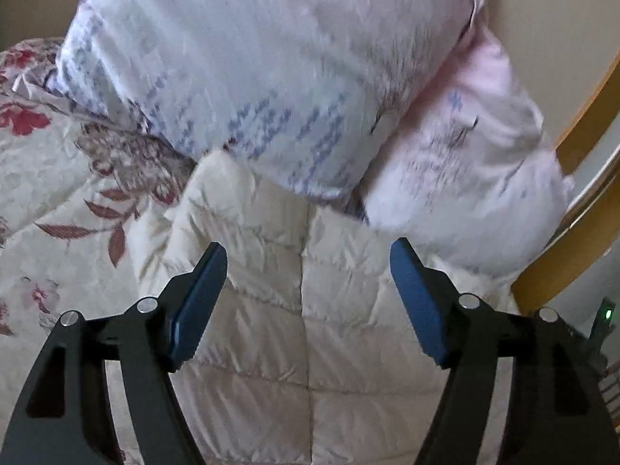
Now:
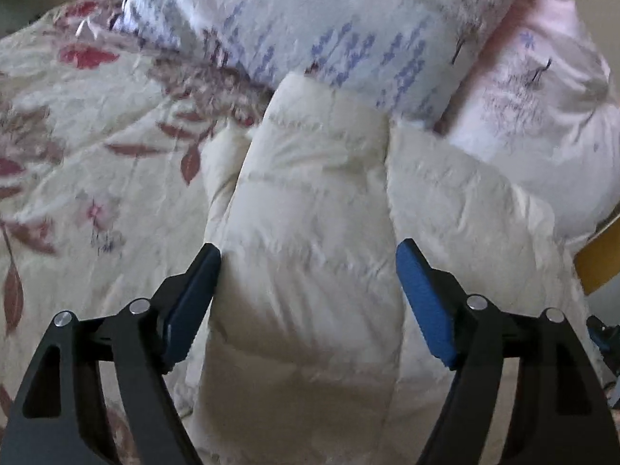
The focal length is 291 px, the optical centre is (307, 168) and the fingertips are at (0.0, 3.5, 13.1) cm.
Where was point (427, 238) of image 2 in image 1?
[334, 337]
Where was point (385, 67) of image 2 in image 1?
[301, 141]
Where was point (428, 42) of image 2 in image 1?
[346, 115]
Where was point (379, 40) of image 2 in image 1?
[296, 114]
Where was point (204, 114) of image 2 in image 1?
[128, 190]
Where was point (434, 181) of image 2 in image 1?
[349, 272]
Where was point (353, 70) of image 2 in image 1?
[269, 143]
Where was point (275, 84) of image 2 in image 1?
[195, 158]
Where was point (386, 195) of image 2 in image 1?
[300, 293]
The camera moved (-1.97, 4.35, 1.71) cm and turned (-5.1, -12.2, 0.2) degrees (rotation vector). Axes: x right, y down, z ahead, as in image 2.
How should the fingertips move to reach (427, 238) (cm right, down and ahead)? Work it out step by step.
Same point in image 1: (334, 337)
Lens distortion: too large to triangulate
Depth ≈ 16.1 cm
Right of the camera ≈ 7.2 cm
Down from the camera ≈ 4.2 cm
From the fingertips = (right, down, depth) - fingertips = (7.2, 4.2, 16.1) - (0.0, 3.5, 13.1) = (7.2, 0.7, 3.0) cm
Would closing now pinch that exact spot? no
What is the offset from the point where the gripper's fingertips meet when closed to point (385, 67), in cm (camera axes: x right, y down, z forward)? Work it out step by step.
Same point in image 1: (301, 141)
Lens distortion: too large to triangulate
Depth ≈ 25.5 cm
Right of the camera ≈ 7.3 cm
Down from the camera ≈ -9.4 cm
From the fingertips = (right, down, depth) - fingertips = (7.3, -9.4, 25.5) - (0.0, 3.5, 13.1) = (7.3, -12.9, 12.4) cm
Would closing now pinch that exact spot? no
